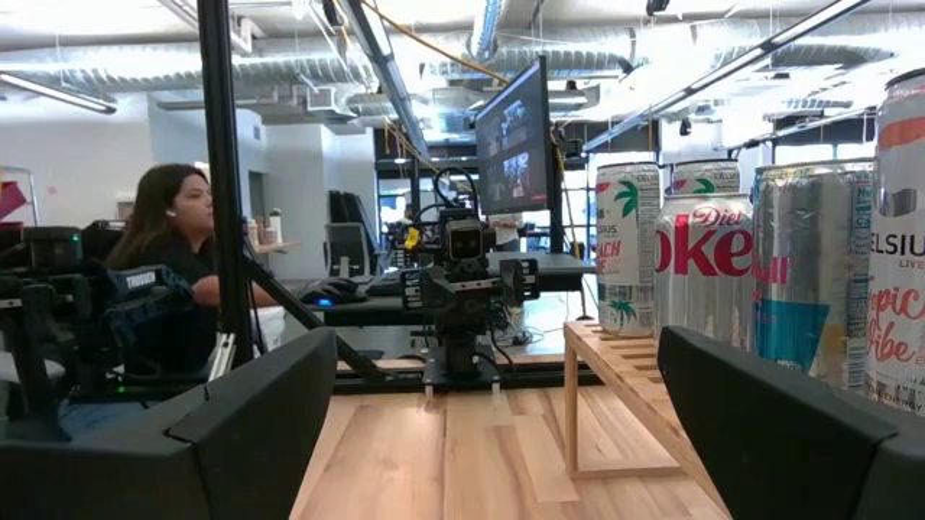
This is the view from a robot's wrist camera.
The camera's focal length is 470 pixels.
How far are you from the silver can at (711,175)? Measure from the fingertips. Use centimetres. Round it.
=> 38 centimetres.
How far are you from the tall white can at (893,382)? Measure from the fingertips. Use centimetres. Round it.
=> 16 centimetres.
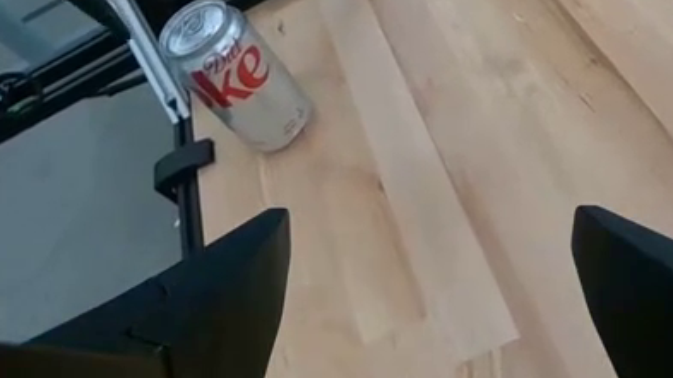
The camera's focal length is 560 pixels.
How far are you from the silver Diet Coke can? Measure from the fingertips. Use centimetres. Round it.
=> 30 centimetres.
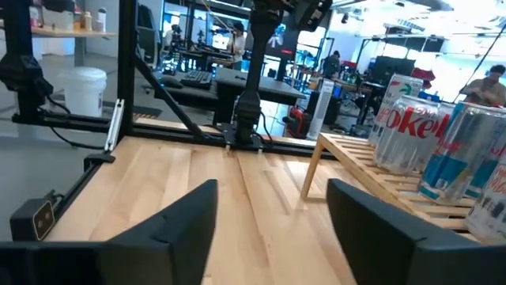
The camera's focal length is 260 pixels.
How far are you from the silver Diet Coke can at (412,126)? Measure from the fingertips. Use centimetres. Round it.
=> 37 centimetres.
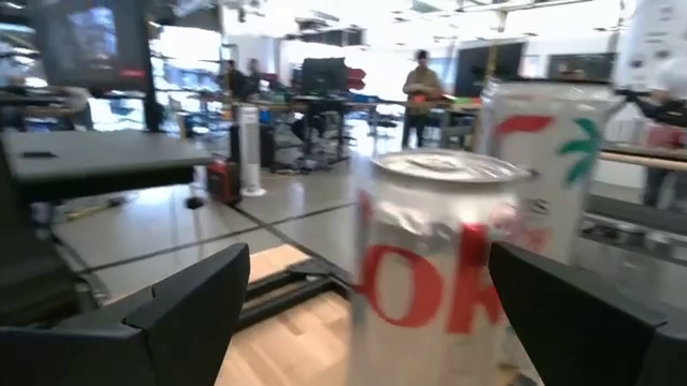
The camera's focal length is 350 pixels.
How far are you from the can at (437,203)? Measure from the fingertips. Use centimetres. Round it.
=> 3 centimetres.
